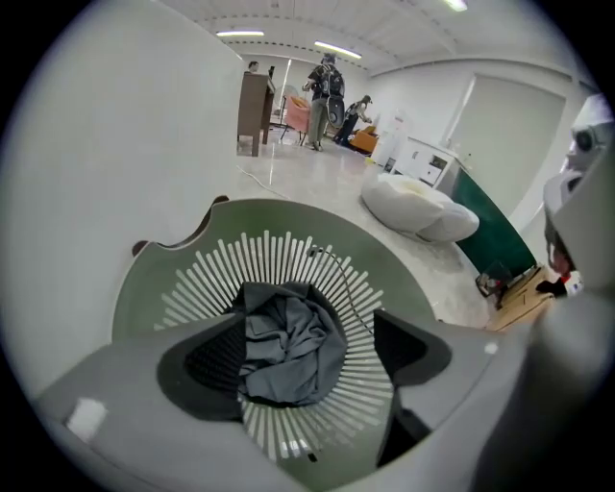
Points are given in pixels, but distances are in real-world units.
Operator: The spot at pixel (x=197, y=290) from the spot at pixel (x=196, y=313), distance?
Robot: About 39 millimeters apart.
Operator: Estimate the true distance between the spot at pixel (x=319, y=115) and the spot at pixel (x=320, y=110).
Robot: It comes to 89 millimeters.
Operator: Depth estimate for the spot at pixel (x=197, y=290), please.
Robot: Roughly 196 millimeters from the viewpoint.
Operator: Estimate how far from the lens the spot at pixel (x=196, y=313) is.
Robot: Around 189 millimeters.
